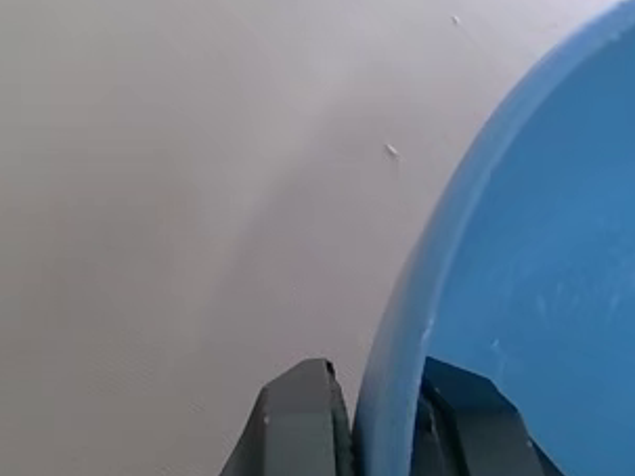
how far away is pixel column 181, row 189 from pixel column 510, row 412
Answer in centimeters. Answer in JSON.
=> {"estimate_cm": 8.7}
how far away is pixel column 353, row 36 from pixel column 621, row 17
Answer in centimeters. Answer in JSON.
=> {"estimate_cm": 9.9}
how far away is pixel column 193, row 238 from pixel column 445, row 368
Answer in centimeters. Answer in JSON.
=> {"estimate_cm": 7.3}
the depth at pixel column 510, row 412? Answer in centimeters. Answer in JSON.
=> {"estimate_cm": 7.2}
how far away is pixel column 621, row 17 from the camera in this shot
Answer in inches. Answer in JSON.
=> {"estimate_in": 3.3}
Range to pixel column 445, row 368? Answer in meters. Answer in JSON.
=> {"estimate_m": 0.077}
